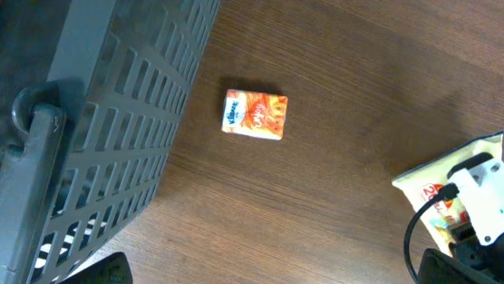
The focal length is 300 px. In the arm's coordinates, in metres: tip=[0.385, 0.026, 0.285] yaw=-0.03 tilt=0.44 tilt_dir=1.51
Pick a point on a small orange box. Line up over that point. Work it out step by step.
Small orange box: at (255, 111)
Going straight down, the gripper lands at: (272, 184)
Offset right in the image ≈ -0.023 m
Offset up in the image ≈ 0.090 m
Image right, in the arm's axes = (cos(yaw), sin(yaw)) = (cos(-0.03), sin(-0.03)) = (1.000, -0.030)
Image up, in the arm's axes = (-sin(yaw), cos(yaw)) = (0.030, 1.000)
Move = offset right × image right + offset up × image up = -0.023 × (1.000, -0.030) + 0.090 × (0.030, 1.000) = (-0.020, 0.091) m
New position = tip + move = (0.385, 0.026) + (-0.020, 0.091) = (0.365, 0.117) m
Distance to move = √((-0.020)² + 0.091²) = 0.093 m
Already lined up (within 0.02 m)? 0.093 ≥ 0.02, so no
